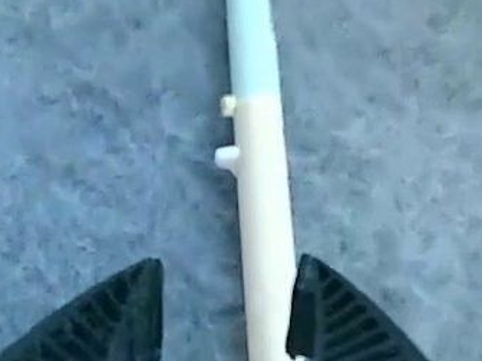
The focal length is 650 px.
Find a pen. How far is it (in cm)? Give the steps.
Location: (253, 96)
Opposite edges: (231, 172), (288, 166)
Size in pixels = sqrt((288 - 231)^2 + (172 - 166)^2) = 57 px
True size ≈ 1.4 cm
Distance from the camera = focal length * true size / size in pixels = 650 * 1.4 / 57 = 16.0 cm
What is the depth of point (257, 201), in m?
0.15
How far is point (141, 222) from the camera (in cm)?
15.9
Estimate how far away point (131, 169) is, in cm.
16.2
